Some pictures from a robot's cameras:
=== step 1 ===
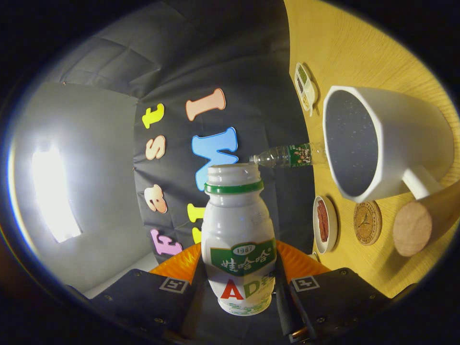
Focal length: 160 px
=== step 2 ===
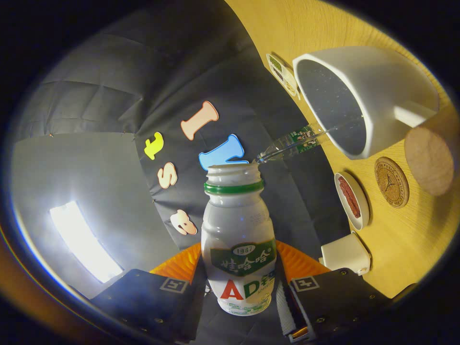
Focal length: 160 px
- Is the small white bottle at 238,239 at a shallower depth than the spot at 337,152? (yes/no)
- Yes
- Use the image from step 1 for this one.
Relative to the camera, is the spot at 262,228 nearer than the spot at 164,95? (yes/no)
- Yes
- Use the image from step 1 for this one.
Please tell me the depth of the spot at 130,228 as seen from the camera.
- Roughly 1.336 meters
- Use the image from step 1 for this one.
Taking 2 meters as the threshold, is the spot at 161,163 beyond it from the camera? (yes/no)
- No
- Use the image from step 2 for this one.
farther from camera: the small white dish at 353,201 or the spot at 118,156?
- The spot at 118,156
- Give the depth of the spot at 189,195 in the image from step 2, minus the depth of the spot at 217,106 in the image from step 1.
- 0.186 meters
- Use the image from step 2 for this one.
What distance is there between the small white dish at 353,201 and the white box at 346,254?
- Roughly 0.207 meters
